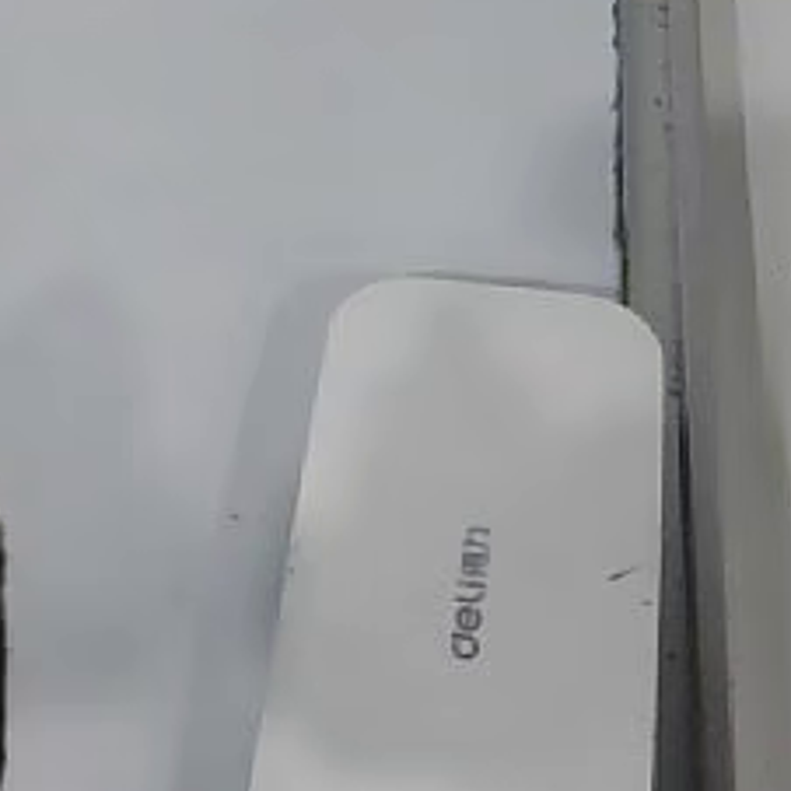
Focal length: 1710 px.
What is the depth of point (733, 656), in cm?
32.2
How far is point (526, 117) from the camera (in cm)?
39.0
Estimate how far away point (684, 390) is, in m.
0.35
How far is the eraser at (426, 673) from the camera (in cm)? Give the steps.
Actual span ≈ 6.3 cm
Endpoints: (271, 657), (654, 697)
Span in the image = √((654 − 271)² + (697 − 657)²) = 385 px
Depth = focal length × actual span ÷ span in the image = 1710 × 6.3 ÷ 385 = 28.0 cm
